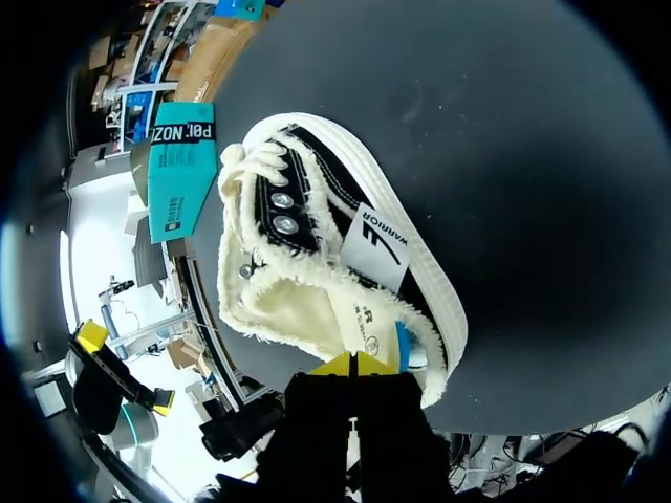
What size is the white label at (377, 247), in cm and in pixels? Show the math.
Actual size ≈ 3.6 cm
Edges: (348, 231), (408, 264)
Apparent size = √((408 - 348)² + (264 - 231)²) = 68 px
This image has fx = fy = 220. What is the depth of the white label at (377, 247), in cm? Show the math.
Distance from the camera = focal length · actual size / apparent size = 220 · 3.6 / 68 = 11.6 cm
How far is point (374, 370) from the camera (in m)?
0.10
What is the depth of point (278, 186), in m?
0.11
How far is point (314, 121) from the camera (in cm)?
13.6
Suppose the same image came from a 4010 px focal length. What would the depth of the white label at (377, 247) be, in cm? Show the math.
Distance from the camera = focal length · actual size / apparent size = 4010 · 3.6 / 68 = 212.3 cm
